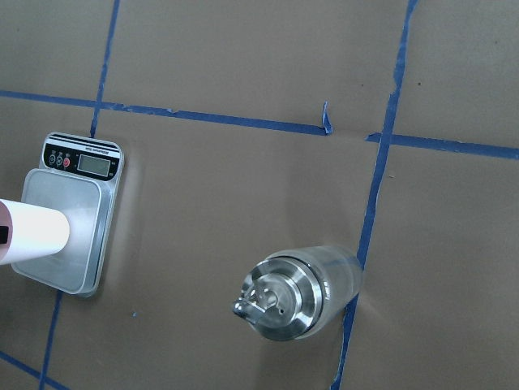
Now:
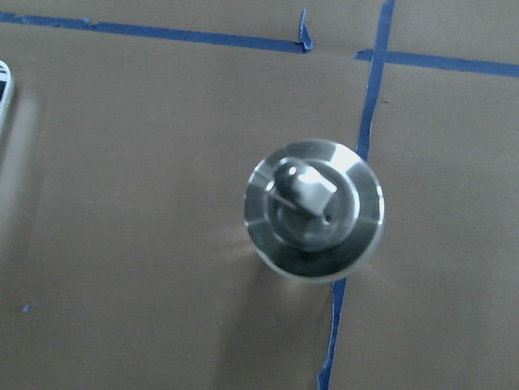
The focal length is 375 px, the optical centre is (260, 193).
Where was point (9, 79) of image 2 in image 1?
[121, 156]
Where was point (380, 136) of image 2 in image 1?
[384, 205]
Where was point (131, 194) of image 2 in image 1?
[201, 240]
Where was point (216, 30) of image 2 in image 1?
[260, 117]
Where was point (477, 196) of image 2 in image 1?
[463, 258]
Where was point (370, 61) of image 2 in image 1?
[378, 143]
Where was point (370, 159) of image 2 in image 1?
[375, 224]
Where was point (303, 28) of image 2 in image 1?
[325, 115]
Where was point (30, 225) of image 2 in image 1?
[136, 257]
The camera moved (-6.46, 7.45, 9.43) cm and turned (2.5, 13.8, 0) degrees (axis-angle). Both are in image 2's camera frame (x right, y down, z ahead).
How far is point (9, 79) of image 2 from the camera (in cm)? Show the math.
Match in image 1: (121, 156)
Lens distortion: small
With the camera's turn undone = (121, 156) rotated by (-2.5, -13.8, 0) degrees = (7, 169)
Shift in y = 169 − 79 = 90 px
Pixels from centre = 169 − 193 = -24 px
Depth = (focal length × move down − pixels from centre × move ahead) ÷ shift = (375 × 7.45 − (-24) × 9.43) ÷ 90 = (2793.75 − (-226.32)) ÷ 90 = 3020.07 ÷ 90 = 33.6 cm
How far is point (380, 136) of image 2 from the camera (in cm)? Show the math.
Match in image 1: (384, 205)
Lens distortion: small
With the camera's turn undone = (384, 205) rotated by (-2.5, -13.8, 0) degrees = (290, 221)
Shift in x = 290 − 380 = -90 px
Pixels from centre = 290 − 260 = 30 px
Depth = (focal length × move right − pixels from centre × move ahead) ÷ shift = (375 × (-6.46) − 30 × 9.43) ÷ (-90) = (-2422.5 − 282.9) ÷ (-90) = -2705.4 ÷ (-90) = 30.1 cm
